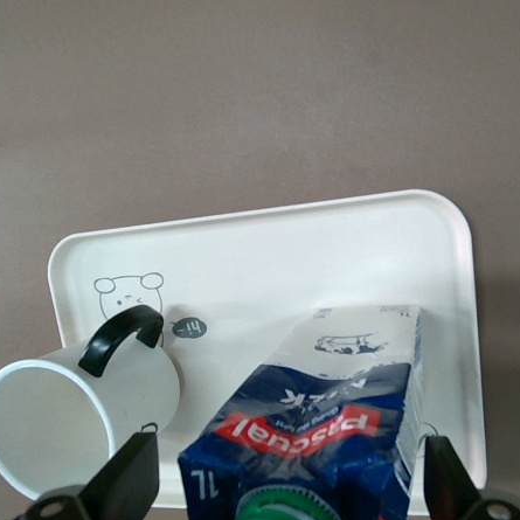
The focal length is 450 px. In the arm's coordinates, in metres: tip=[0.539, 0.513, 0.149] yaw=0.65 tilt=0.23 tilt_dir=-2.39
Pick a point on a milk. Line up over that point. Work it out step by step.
Milk: at (323, 431)
Going straight down, the gripper lands at: (295, 446)
Error right in the picture: about 0.014 m
Error up in the picture: about 0.016 m
Picture right, in the arm's axes = (cos(yaw), sin(yaw)) = (cos(0.65), sin(0.65)) = (0.796, 0.605)
Picture up, in the arm's axes = (-sin(yaw), cos(yaw)) = (-0.605, 0.796)
Move = error right * picture right + error up * picture up = 0.014 * (0.796, 0.605) + 0.016 * (-0.605, 0.796) = (0.001, 0.021) m
Goal = tip + move = (0.539, 0.513) + (0.001, 0.021) = (0.540, 0.534) m
Distance to move = sqrt(0.001^2 + 0.021^2) = 0.021 m
Already lined up (within 0.02 m)? 0.021 >= 0.02, so no
